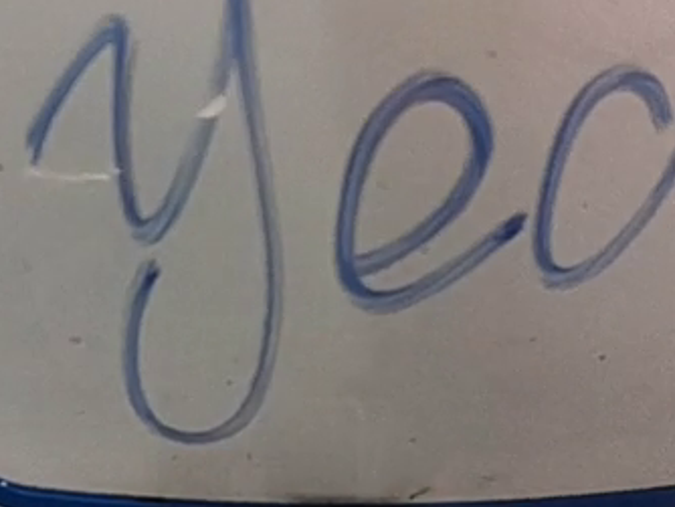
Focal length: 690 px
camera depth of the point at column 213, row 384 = 75 mm
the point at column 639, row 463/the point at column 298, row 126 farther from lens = the point at column 639, row 463
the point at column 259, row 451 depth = 80 mm
